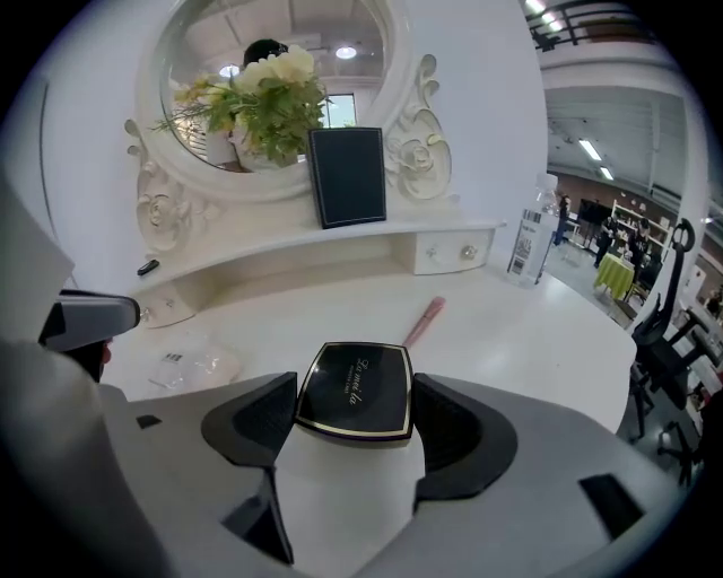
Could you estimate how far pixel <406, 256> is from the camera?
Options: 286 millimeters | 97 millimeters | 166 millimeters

286 millimeters

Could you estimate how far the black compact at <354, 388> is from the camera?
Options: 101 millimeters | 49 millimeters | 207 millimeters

101 millimeters

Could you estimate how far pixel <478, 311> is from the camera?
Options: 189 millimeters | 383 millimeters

189 millimeters

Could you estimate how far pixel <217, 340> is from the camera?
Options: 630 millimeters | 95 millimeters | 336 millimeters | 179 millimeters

179 millimeters

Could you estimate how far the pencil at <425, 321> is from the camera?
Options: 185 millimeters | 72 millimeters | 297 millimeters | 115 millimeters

185 millimeters

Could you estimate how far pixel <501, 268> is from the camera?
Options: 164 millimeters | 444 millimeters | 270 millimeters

270 millimeters

